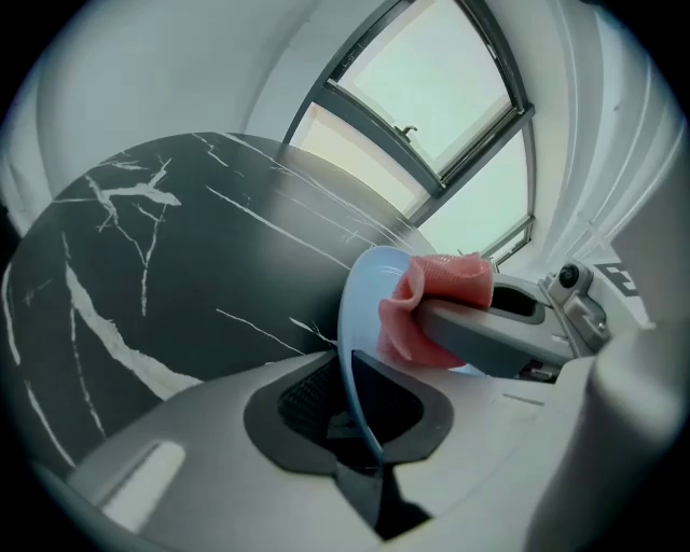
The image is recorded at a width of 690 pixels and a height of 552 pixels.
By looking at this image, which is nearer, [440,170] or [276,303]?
[276,303]

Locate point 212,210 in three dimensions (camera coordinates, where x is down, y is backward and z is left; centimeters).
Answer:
(-5.5, -11.6, 11.5)

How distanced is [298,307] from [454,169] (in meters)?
1.150

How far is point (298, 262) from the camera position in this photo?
14.2cm

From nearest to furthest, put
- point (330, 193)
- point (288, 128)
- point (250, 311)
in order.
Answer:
1. point (250, 311)
2. point (330, 193)
3. point (288, 128)

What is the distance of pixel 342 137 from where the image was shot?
59.8 centimetres

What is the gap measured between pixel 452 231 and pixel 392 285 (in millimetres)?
1511

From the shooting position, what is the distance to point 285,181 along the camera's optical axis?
212 mm

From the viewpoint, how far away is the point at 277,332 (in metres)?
0.098

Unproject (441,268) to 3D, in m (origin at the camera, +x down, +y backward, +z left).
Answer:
(-0.002, -0.086, -0.057)

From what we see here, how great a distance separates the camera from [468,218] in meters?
1.192

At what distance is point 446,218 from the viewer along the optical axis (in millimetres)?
1140

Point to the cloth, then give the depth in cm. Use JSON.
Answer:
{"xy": [451, 277], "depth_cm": 8.3}

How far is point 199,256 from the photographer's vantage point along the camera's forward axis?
0.091m

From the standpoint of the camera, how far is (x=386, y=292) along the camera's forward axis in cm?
17.0

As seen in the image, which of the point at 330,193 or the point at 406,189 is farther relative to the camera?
the point at 406,189

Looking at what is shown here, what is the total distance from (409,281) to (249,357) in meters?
0.116

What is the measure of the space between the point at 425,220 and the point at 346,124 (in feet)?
2.467
